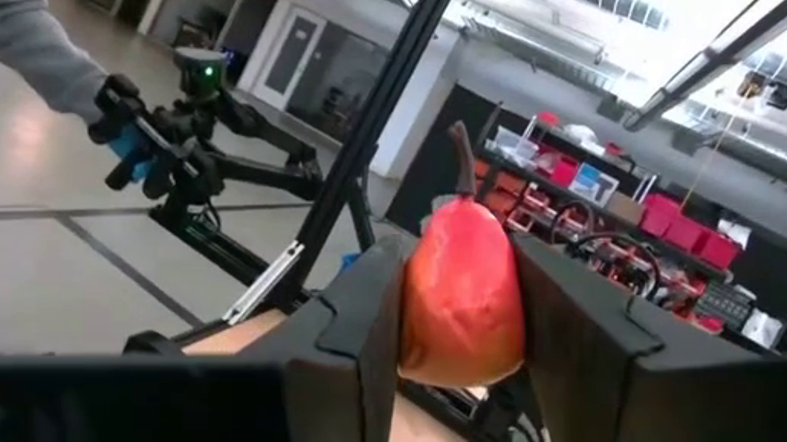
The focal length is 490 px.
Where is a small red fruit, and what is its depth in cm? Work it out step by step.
Pixel: (460, 294)
Edge pixels: (411, 255), (514, 255)
Size in pixels = 514 − 411 = 103 px
Actual size ≈ 2.1 cm
Distance = focal length × actual size ÷ size in pixels = 490 × 2.1 ÷ 103 = 10.0 cm
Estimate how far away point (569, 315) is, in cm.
7.3
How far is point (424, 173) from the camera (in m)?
4.803
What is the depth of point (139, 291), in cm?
213.4
